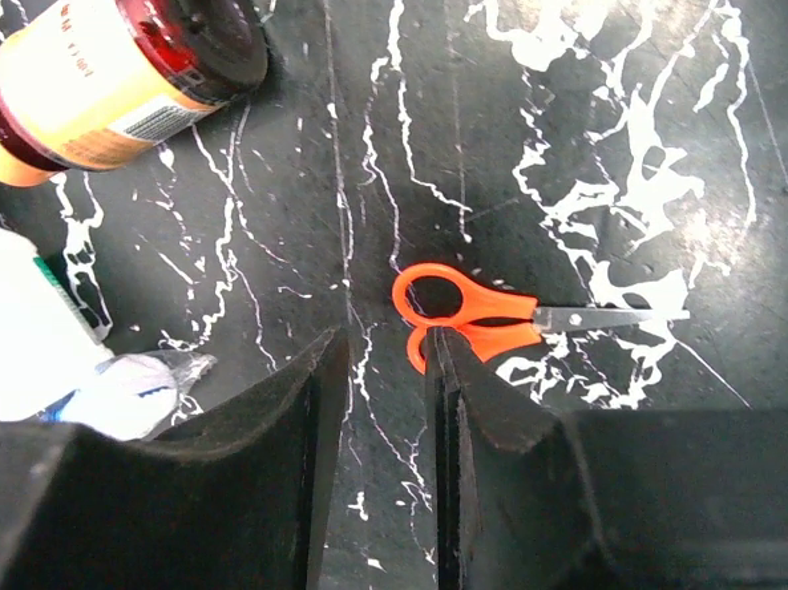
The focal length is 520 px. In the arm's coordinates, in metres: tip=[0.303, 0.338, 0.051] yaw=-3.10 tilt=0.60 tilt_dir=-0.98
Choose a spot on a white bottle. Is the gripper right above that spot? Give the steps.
White bottle: at (45, 350)
Going straight down, the gripper lands at: (420, 290)
Gap right in the image ≈ -0.142 m
Gap up in the image ≈ -0.033 m
Image right, in the arm's axes = (cos(yaw), sin(yaw)) = (cos(-3.10), sin(-3.10)) = (-0.999, -0.042)
Image up, in the arm's axes = (-sin(yaw), cos(yaw)) = (0.042, -0.999)
Move = gap right × image right + gap up × image up = -0.142 × (-0.999, -0.042) + (-0.033) × (0.042, -0.999) = (0.140, 0.039) m
New position = tip + move = (0.303, 0.338) + (0.140, 0.039) = (0.443, 0.377) m
Length of the move = √(0.140² + 0.039²) = 0.145 m
Lined up (within 0.02 m)? 0.145 ≥ 0.02, so no
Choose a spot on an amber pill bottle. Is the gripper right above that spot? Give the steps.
Amber pill bottle: at (154, 41)
Going straight down, the gripper lands at: (420, 290)
Gap right in the image ≈ -0.056 m
Gap up in the image ≈ 0.076 m
Image right, in the arm's axes = (cos(yaw), sin(yaw)) = (cos(-3.10), sin(-3.10)) = (-0.999, -0.042)
Image up, in the arm's axes = (-sin(yaw), cos(yaw)) = (0.042, -0.999)
Move = gap right × image right + gap up × image up = -0.056 × (-0.999, -0.042) + 0.076 × (0.042, -0.999) = (0.059, -0.074) m
New position = tip + move = (0.303, 0.338) + (0.059, -0.074) = (0.362, 0.264) m
Length of the move = √(0.059² + (-0.074)²) = 0.095 m
Lined up (within 0.02 m)? 0.095 ≥ 0.02, so no
